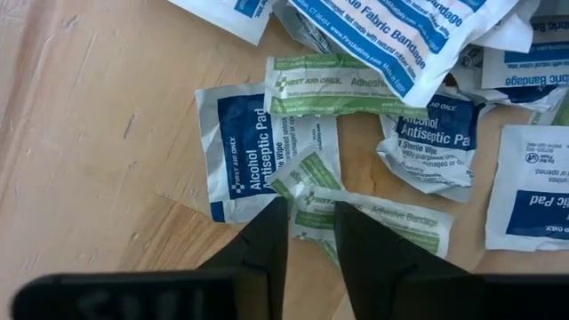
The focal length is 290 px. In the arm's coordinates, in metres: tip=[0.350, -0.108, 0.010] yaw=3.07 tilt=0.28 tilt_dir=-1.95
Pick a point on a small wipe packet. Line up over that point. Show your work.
Small wipe packet: pixel (252, 139)
Spot straight below the gripper: (312, 212)
Error right in the picture: about -0.022 m
Error up in the picture: about 0.028 m
Picture right, in the arm's axes = (cos(yaw), sin(yaw)) = (cos(3.07), sin(3.07)) = (-0.997, 0.072)
Picture up, in the arm's axes = (-sin(yaw), cos(yaw)) = (-0.072, -0.997)
Move = error right * picture right + error up * picture up = -0.022 * (-0.997, 0.072) + 0.028 * (-0.072, -0.997) = (0.020, -0.029) m
Goal = tip + move = (0.350, -0.108) + (0.020, -0.029) = (0.370, -0.137) m
Distance to move = sqrt(0.020^2 + (-0.029)^2) = 0.035 m
Already lined up (within 0.02 m)? 0.035 >= 0.02, so no
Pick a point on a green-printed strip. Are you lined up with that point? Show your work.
Green-printed strip: pixel (300, 106)
Spot straight below the gripper: (312, 212)
Error right in the picture: about -0.005 m
Error up in the picture: about 0.040 m
Picture right, in the arm's axes = (cos(yaw), sin(yaw)) = (cos(3.07), sin(3.07)) = (-0.997, 0.072)
Picture up, in the arm's axes = (-sin(yaw), cos(yaw)) = (-0.072, -0.997)
Move = error right * picture right + error up * picture up = -0.005 * (-0.997, 0.072) + 0.040 * (-0.072, -0.997) = (0.002, -0.040) m
Goal = tip + move = (0.350, -0.108) + (0.002, -0.040) = (0.352, -0.148) m
Distance to move = sqrt(0.002^2 + (-0.040)^2) = 0.040 m
Lined up (within 0.02 m)? 0.040 >= 0.02, so no
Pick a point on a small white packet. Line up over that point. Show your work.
Small white packet: pixel (528, 209)
Spot straight below the gripper: (312, 212)
Error right in the picture: about 0.086 m
Error up in the picture: about -0.001 m
Picture right, in the arm's axes = (cos(yaw), sin(yaw)) = (cos(3.07), sin(3.07)) = (-0.997, 0.072)
Picture up, in the arm's axes = (-sin(yaw), cos(yaw)) = (-0.072, -0.997)
Move = error right * picture right + error up * picture up = 0.086 * (-0.997, 0.072) + (-0.001) * (-0.072, -0.997) = (-0.086, 0.007) m
Goal = tip + move = (0.350, -0.108) + (-0.086, 0.007) = (0.264, -0.101) m
Distance to move = sqrt((-0.086)^2 + 0.007^2) = 0.086 m
Already lined up (within 0.02 m)? 0.086 >= 0.02, so no
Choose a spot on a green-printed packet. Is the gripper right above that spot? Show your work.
Green-printed packet: pixel (316, 84)
Spot straight below the gripper: (312, 212)
Error right in the picture: about 0.001 m
Error up in the picture: about 0.047 m
Picture right, in the arm's axes = (cos(yaw), sin(yaw)) = (cos(3.07), sin(3.07)) = (-0.997, 0.072)
Picture up, in the arm's axes = (-sin(yaw), cos(yaw)) = (-0.072, -0.997)
Move = error right * picture right + error up * picture up = 0.001 * (-0.997, 0.072) + 0.047 * (-0.072, -0.997) = (-0.004, -0.047) m
Goal = tip + move = (0.350, -0.108) + (-0.004, -0.047) = (0.346, -0.155) m
Distance to move = sqrt((-0.004)^2 + (-0.047)^2) = 0.047 m
Lined up (within 0.02 m)? 0.047 >= 0.02, so no
